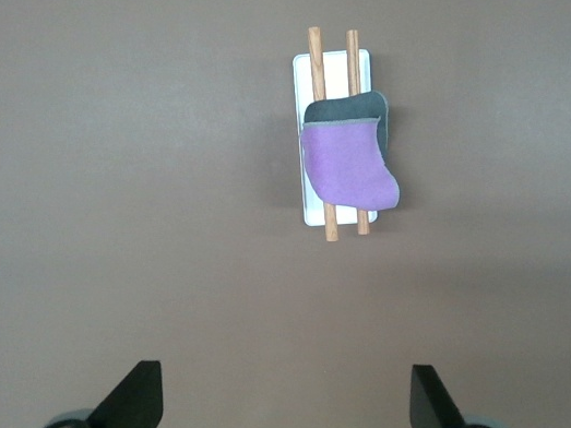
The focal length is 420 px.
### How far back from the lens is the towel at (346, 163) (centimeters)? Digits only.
48.8

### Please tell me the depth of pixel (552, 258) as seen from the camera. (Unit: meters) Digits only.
0.592

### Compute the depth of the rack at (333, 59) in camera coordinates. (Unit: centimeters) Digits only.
58.6

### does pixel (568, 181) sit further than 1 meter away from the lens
no

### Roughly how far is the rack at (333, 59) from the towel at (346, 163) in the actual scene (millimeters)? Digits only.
183

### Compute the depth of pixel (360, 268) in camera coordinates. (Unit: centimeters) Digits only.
62.8

